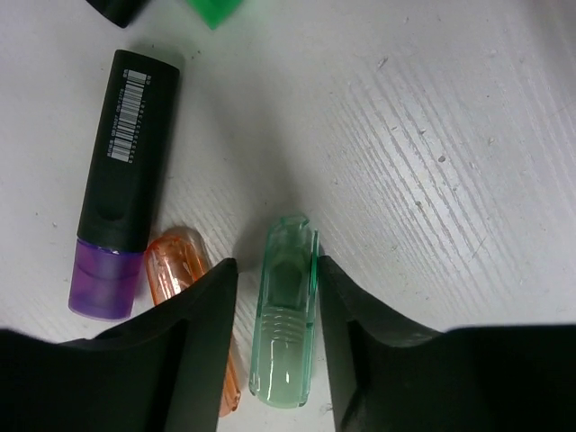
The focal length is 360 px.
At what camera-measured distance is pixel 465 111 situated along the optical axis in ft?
0.436

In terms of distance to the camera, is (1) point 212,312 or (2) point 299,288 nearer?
(1) point 212,312

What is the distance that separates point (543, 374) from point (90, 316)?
0.156 metres

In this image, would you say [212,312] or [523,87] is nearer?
[212,312]

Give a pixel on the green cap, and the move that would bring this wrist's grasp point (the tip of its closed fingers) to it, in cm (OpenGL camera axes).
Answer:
(287, 315), offset (0.4, -1.9, 0.8)

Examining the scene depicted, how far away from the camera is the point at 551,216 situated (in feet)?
0.463

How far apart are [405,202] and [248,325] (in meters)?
0.086

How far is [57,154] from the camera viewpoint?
0.145 m

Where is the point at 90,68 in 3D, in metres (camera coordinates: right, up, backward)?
(-0.077, 0.058, -0.136)

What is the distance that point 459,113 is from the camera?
0.133m

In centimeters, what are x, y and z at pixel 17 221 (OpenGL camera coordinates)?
(-11.8, -0.1, -15.3)

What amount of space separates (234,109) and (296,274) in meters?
0.068

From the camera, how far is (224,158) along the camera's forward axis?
0.142m

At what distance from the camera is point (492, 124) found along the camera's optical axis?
134 millimetres

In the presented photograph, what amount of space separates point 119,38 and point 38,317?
0.426 feet

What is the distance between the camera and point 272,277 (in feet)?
0.465

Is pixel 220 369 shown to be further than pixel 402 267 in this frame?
No

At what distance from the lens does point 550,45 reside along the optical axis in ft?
0.414
